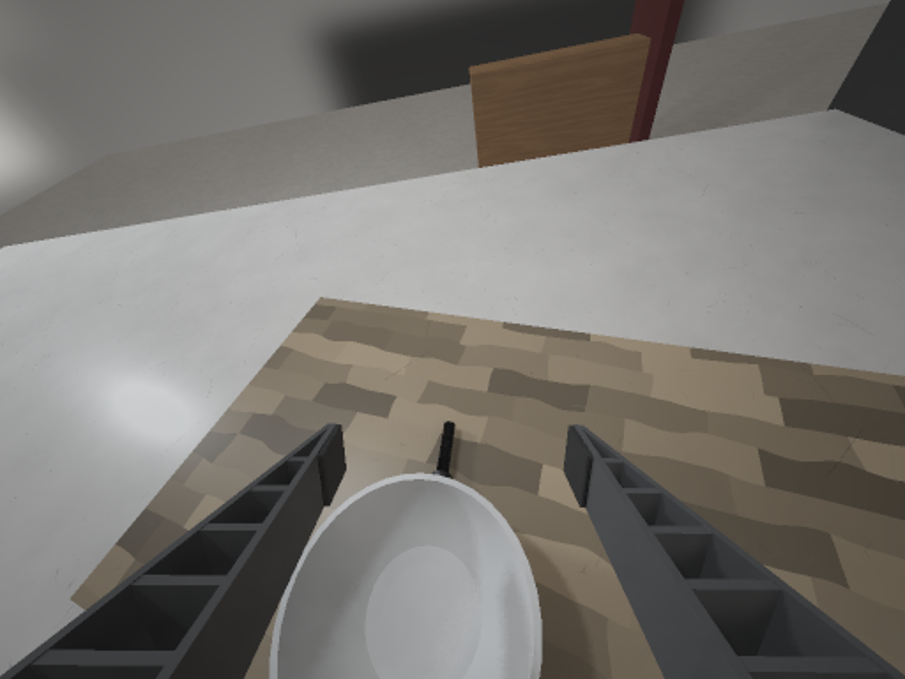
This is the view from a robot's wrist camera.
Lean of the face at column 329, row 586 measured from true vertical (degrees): 31
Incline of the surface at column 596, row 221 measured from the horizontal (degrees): 0
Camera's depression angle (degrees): 48
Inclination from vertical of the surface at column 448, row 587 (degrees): 90
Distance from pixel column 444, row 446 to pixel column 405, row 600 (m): 0.08
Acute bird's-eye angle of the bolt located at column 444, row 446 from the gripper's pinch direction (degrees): 82
